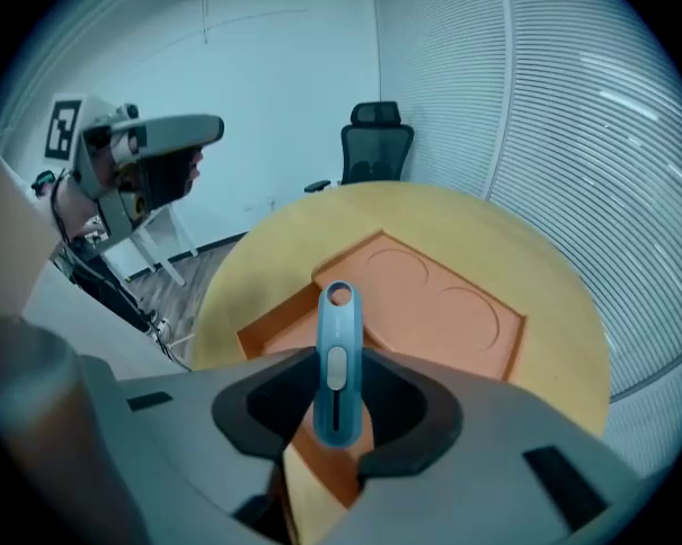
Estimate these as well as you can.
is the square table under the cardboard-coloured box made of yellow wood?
The table is round, not square, with a yellowish top
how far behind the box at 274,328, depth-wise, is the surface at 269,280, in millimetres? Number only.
103
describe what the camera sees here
A gripper holds a light blue cutter over an open orange-brown box on a round yellow table, with an office chair behind it and another gripper device held up at left.
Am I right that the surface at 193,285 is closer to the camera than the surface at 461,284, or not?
no
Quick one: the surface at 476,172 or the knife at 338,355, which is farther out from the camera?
surface at 476,172
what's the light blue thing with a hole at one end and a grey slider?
Looks like a small utility knife
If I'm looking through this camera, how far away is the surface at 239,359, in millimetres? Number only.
222
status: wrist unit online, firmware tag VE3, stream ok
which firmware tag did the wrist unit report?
The wrist unit reported firmware tag VE3.
